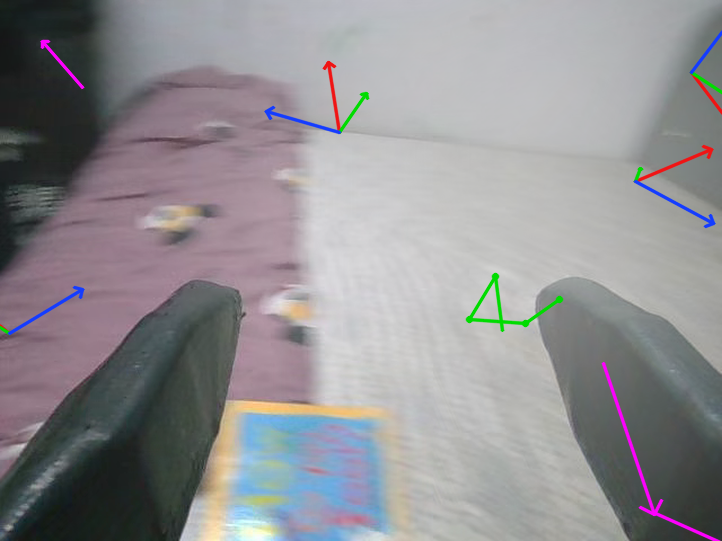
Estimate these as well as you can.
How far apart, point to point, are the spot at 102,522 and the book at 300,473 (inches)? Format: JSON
{"estimate_in": 17}
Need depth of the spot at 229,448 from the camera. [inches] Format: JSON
{"estimate_in": 18}
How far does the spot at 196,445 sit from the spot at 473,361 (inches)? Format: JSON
{"estimate_in": 25}
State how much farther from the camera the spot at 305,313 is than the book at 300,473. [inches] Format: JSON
{"estimate_in": 9}
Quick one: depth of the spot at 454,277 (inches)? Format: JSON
{"estimate_in": 33}
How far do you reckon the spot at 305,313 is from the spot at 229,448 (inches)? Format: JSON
{"estimate_in": 10}
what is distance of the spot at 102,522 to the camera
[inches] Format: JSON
{"estimate_in": 2}
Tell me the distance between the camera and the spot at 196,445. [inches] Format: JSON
{"estimate_in": 3}
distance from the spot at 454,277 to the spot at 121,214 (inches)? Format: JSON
{"estimate_in": 25}
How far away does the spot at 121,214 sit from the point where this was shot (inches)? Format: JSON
{"estimate_in": 33}
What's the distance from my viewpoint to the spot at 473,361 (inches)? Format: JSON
{"estimate_in": 26}
